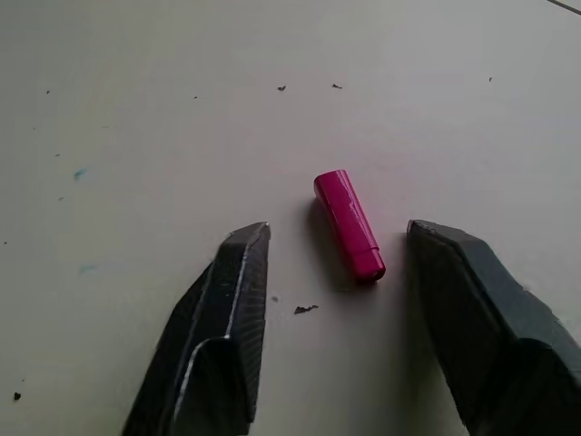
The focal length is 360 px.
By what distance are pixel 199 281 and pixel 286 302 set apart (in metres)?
0.034

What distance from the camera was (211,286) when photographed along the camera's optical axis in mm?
68

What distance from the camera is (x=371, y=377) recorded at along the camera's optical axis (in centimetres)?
8.5

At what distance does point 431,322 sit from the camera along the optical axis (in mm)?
85

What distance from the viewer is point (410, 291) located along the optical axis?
0.095 metres

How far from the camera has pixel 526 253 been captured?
0.097 metres

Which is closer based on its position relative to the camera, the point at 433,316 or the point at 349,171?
the point at 433,316

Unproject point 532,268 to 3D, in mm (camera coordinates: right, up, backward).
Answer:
(66, -14, -95)

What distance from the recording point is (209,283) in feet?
0.227

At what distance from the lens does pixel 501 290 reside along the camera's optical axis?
63 millimetres

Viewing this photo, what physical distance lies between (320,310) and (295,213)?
0.101 ft

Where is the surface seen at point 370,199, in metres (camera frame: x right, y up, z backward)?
(0.026, 0.005, -0.110)

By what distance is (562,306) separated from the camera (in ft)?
0.292

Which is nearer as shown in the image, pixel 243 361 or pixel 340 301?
pixel 243 361

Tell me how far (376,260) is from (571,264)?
0.054m

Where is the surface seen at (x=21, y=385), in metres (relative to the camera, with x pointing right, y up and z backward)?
(-0.068, -0.043, -0.090)

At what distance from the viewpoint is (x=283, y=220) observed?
11.0 cm

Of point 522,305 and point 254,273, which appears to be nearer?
point 522,305

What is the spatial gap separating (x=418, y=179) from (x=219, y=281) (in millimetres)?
73

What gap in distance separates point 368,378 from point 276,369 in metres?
0.022

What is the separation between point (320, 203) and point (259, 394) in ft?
0.186

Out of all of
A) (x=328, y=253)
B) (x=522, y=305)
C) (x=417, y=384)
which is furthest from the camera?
(x=328, y=253)

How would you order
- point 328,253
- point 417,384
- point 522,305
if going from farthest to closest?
point 328,253
point 417,384
point 522,305
